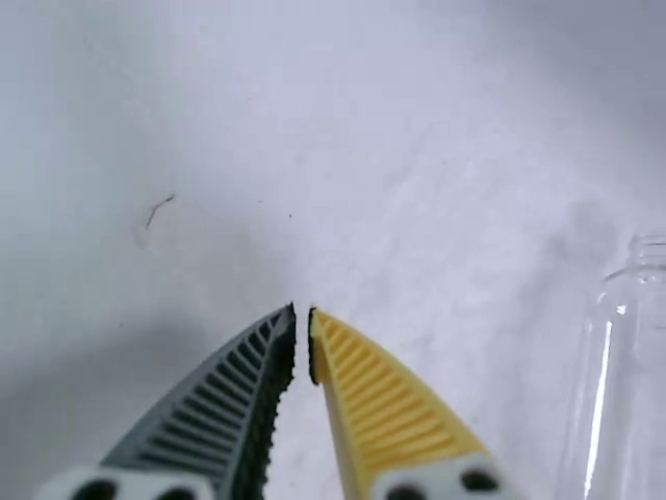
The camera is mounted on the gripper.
The table at (313, 125) from the spot at pixel (218, 122), distance, in cm?
3.7cm

what depth is the table at (313, 125) at
[cm]
18.8cm

Let me know the depth of the spot at pixel (414, 226). [cm]
18.0cm

